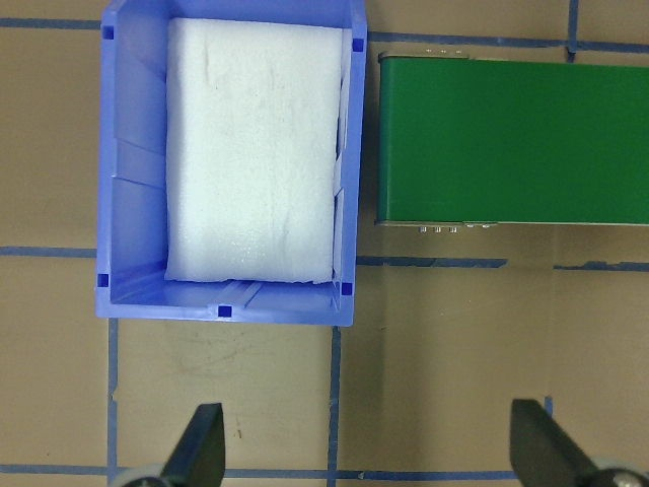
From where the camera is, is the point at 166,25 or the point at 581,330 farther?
the point at 581,330

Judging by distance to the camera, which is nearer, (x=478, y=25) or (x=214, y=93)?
(x=214, y=93)

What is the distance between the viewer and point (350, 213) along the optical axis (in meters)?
0.388

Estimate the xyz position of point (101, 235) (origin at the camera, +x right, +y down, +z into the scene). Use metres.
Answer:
(-0.185, -0.007, 0.378)

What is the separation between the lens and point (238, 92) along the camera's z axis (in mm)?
476

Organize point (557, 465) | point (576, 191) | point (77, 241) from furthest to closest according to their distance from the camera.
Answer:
point (77, 241) → point (576, 191) → point (557, 465)

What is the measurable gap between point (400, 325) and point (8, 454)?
46.5cm

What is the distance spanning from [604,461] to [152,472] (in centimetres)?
51.7

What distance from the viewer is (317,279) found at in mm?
489

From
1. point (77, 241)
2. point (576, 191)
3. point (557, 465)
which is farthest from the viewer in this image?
point (77, 241)

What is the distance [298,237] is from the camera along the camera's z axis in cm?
48.6

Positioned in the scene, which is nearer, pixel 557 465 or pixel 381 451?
pixel 557 465

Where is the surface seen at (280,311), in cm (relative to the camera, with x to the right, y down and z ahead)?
(-4.2, 5.4, 37.8)

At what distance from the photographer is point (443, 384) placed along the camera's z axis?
0.537 m

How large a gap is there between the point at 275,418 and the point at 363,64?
0.385 m

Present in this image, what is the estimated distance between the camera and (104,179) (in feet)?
1.244

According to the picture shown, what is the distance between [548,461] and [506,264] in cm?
41.9

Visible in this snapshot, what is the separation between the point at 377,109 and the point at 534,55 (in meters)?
0.195

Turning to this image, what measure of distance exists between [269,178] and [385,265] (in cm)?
15.7

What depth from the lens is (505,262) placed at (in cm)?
52.2

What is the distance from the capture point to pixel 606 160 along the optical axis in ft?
1.501

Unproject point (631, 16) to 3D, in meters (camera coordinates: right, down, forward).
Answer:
(0.337, -0.258, 0.529)

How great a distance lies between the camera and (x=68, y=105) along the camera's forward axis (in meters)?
0.506
